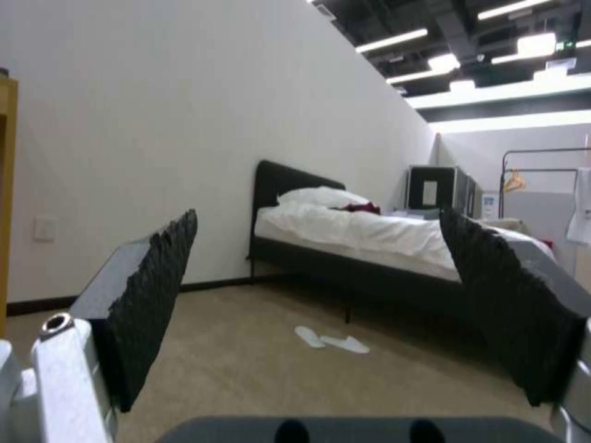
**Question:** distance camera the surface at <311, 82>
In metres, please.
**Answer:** 3.24 m

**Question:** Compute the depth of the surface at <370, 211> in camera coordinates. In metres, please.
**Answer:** 2.42 m

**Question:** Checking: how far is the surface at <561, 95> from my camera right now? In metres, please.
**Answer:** 6.36 m

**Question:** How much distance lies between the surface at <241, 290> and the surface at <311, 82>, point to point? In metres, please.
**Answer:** 1.83 m

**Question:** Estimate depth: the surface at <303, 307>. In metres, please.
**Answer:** 2.32 m

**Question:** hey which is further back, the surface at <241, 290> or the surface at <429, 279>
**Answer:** the surface at <241, 290>

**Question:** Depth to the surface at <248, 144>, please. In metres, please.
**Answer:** 2.63 m

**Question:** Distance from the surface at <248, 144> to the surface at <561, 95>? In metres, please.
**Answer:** 7.28 m

